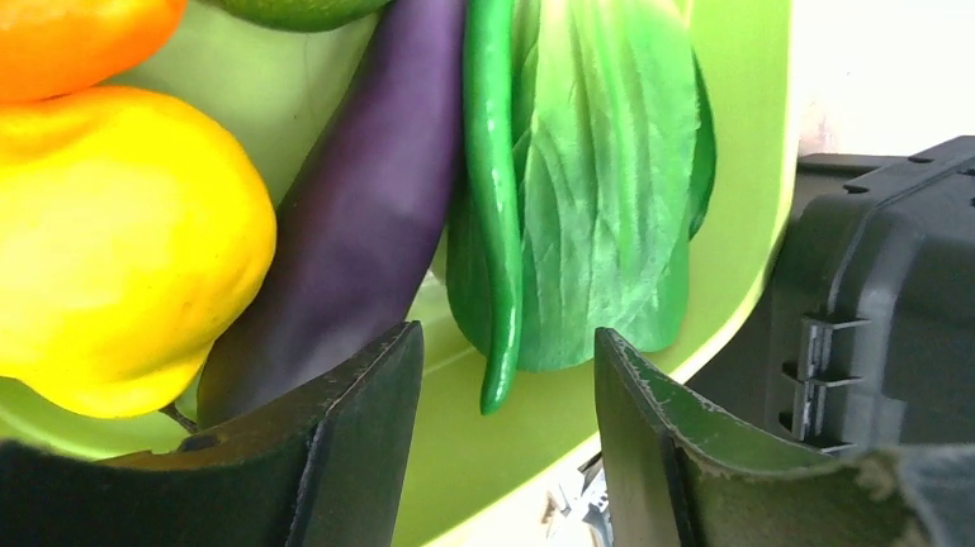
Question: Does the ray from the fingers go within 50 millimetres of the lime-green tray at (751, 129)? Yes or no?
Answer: no

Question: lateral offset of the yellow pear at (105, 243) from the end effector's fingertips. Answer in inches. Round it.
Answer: 3 inches left, more or less.

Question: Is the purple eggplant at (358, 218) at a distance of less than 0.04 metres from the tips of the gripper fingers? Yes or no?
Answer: no

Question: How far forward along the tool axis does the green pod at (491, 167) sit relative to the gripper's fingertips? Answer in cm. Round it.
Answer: Roughly 5 centimetres ahead of the tips.

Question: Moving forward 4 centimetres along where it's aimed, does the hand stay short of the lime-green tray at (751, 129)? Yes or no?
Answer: yes

